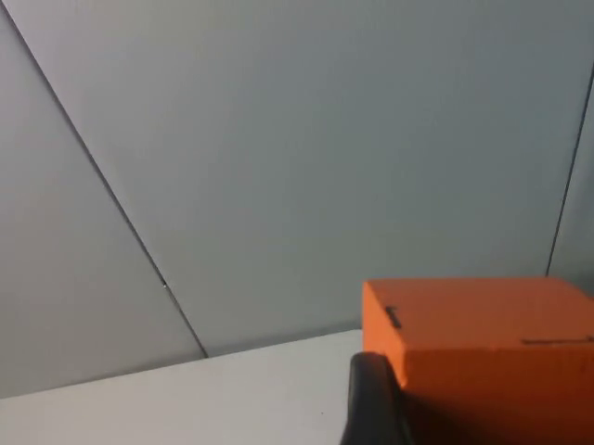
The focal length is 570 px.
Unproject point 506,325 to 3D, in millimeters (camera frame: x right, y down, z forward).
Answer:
(42, 19, 117)

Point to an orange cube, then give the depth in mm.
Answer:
[483, 343], 107 mm

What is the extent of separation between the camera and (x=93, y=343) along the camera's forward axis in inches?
25.57

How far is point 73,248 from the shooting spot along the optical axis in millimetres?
537

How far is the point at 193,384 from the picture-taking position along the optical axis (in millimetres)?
670

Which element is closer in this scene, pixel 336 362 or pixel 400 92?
pixel 400 92

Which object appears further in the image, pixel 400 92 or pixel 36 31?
pixel 400 92

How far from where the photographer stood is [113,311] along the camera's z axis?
613 mm

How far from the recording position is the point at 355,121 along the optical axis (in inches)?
18.36

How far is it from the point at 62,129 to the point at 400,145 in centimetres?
27.3

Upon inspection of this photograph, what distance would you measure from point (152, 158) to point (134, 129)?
3.1cm

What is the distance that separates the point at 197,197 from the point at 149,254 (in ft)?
0.294

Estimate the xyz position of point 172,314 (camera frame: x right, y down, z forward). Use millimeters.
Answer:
(-142, 91, 630)

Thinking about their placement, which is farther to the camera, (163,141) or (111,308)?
(111,308)

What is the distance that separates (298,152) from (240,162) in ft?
0.163

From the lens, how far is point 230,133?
461mm

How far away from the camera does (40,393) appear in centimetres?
70.1

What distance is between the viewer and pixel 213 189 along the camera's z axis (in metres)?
0.503
